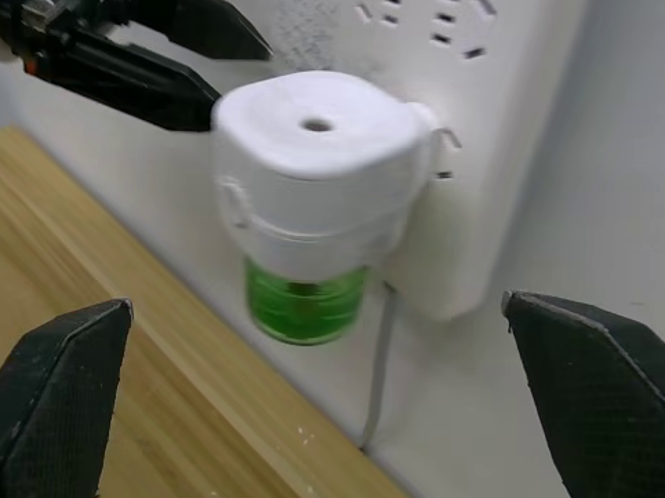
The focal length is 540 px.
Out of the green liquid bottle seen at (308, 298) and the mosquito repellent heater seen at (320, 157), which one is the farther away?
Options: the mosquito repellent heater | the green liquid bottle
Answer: the green liquid bottle
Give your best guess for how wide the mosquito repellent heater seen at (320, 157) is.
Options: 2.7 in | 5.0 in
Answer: 2.7 in
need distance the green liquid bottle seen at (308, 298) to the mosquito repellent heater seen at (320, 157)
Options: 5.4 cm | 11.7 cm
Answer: 5.4 cm
